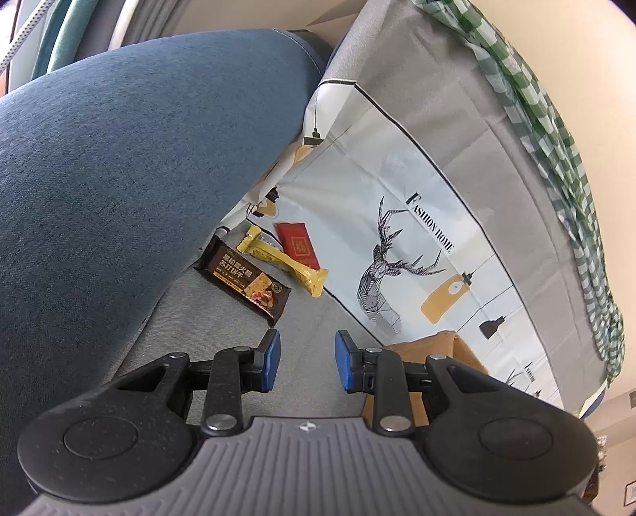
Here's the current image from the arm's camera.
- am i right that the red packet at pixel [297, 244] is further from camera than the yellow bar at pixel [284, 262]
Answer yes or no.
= yes
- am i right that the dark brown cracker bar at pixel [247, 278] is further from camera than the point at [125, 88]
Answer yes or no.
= yes
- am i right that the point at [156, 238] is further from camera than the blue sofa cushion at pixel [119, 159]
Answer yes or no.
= yes
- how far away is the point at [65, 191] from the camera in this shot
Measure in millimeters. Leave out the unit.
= 98
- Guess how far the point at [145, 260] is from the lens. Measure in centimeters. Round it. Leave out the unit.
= 15
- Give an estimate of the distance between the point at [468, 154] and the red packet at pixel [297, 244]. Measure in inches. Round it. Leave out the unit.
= 13
